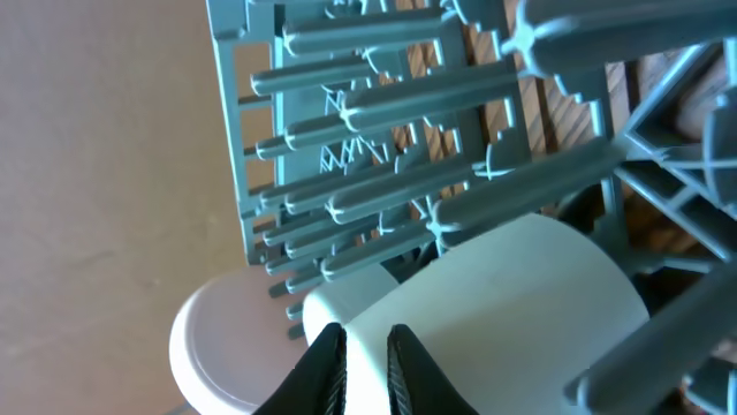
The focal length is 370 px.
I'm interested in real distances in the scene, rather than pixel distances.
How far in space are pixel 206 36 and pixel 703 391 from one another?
468 mm

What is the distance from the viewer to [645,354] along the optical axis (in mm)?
82

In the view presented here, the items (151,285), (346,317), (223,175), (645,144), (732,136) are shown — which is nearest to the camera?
(732,136)

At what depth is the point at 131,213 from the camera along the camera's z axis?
512mm

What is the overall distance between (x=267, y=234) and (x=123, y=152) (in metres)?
0.25

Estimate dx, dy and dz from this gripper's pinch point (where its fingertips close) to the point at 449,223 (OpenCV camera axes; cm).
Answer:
(2.2, -3.0, 0.1)

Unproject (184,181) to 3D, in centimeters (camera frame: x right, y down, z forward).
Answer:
(-25.2, -3.4, 51.9)

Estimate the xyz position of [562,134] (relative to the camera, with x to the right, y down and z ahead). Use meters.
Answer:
(0.085, -0.031, 0.161)

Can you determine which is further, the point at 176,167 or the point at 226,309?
the point at 176,167

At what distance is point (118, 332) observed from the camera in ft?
2.19

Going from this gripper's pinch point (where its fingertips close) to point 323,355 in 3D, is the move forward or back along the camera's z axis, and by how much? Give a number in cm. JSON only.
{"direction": "back", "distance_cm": 2.1}

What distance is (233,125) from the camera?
0.30 m

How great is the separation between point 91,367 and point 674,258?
0.90 metres

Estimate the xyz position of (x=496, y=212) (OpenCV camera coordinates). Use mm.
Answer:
(37, 2, 104)

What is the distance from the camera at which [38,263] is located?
495 mm

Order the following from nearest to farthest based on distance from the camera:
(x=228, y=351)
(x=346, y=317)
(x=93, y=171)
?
(x=346, y=317) → (x=228, y=351) → (x=93, y=171)

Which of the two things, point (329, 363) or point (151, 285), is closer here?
point (329, 363)

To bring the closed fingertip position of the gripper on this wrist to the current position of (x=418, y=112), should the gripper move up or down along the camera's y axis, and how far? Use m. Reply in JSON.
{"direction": "up", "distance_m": 0.070}

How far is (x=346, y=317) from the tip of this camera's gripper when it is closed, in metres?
0.13

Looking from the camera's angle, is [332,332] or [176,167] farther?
[176,167]

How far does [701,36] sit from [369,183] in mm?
122

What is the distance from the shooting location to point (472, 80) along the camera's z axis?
14.7cm

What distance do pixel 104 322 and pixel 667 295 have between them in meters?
0.76

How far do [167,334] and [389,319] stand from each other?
0.79 m

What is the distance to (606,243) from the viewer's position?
0.461 feet

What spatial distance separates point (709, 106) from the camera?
11.2 cm

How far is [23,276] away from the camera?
1.626 ft
